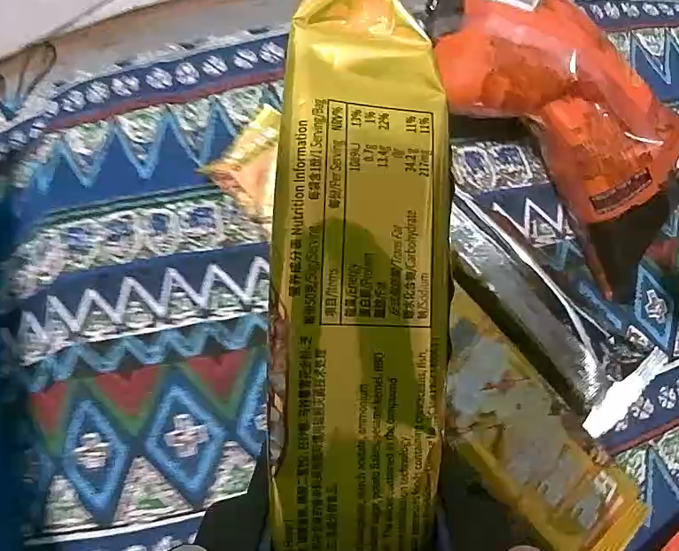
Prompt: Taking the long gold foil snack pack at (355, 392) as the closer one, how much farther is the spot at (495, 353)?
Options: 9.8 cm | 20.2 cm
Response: 9.8 cm

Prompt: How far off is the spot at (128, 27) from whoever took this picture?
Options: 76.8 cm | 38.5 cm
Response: 76.8 cm

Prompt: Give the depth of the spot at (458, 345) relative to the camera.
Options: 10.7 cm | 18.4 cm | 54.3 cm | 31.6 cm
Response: 18.4 cm

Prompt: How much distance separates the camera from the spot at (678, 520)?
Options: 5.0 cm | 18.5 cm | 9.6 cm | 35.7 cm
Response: 18.5 cm

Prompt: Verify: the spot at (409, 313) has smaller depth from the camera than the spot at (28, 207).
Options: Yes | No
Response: Yes

